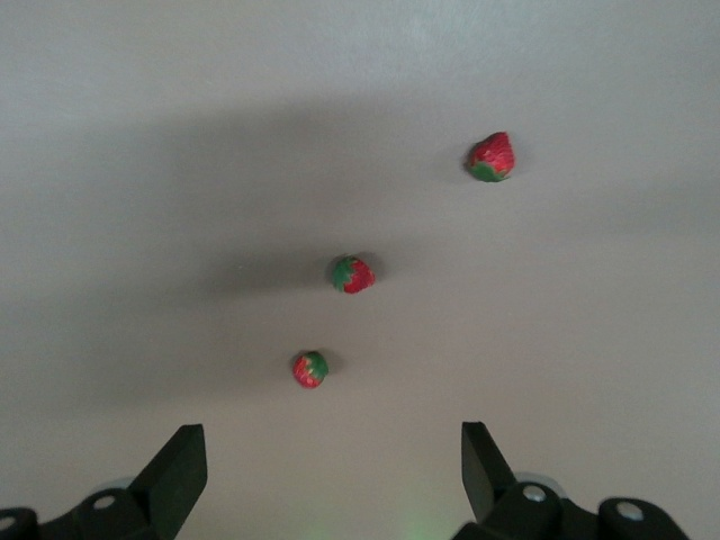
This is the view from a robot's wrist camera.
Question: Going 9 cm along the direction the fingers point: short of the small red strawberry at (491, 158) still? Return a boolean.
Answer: true

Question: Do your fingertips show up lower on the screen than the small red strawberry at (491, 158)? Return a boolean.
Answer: true

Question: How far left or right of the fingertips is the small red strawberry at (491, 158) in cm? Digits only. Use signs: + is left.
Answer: -10.6

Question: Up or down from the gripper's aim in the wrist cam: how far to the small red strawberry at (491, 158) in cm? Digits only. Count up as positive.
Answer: 12.4

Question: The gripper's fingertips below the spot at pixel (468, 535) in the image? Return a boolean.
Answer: false

